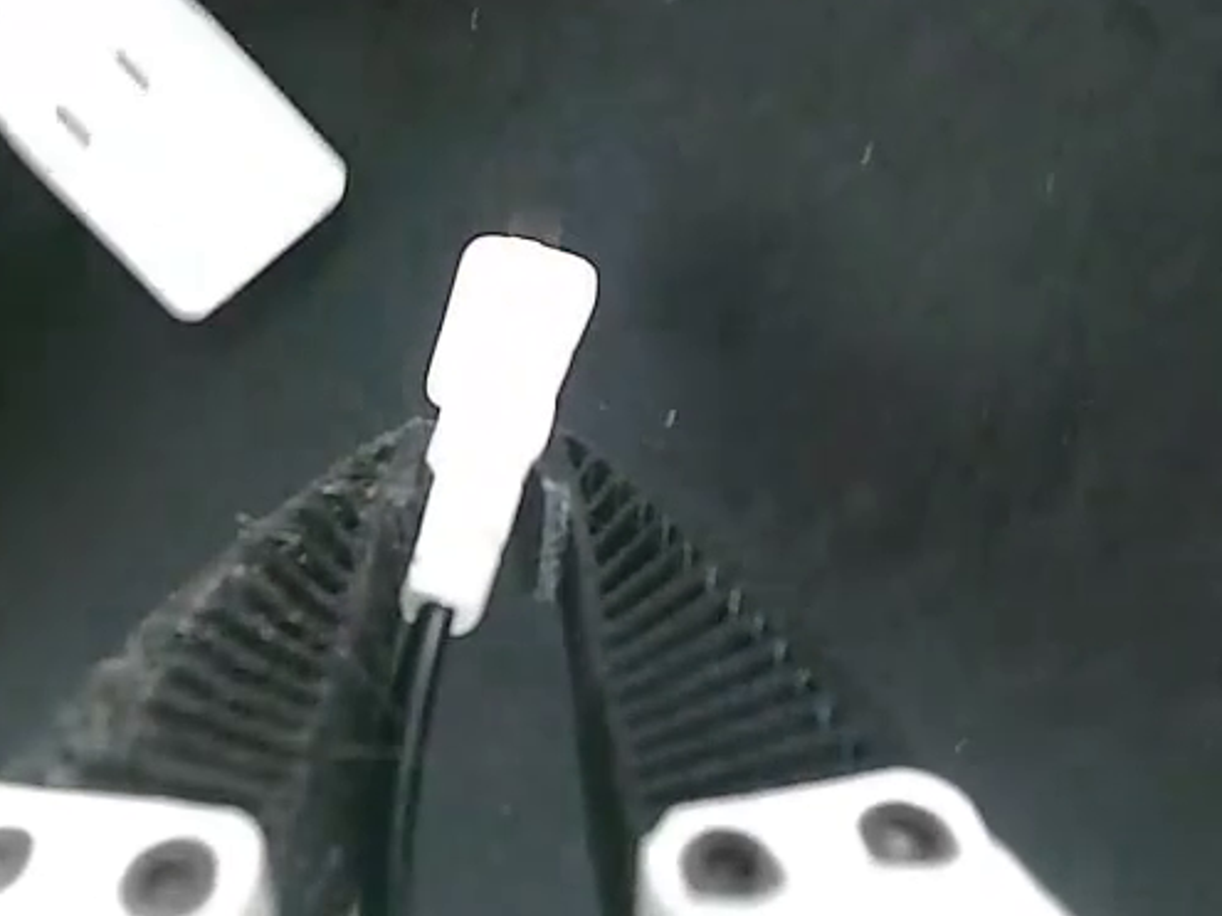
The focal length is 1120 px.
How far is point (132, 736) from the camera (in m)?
0.082
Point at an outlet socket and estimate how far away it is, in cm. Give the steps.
Location: (154, 154)
Endpoints: (48, 184), (220, 25)
Apparent size = √((220 - 48)² + (184 - 25)²) = 234 px
Real size ≈ 3.3 cm
Distance = focal length · real size / apparent size = 1120 · 3.3 / 234 = 15.8 cm
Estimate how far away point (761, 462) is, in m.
0.190
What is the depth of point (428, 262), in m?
0.179
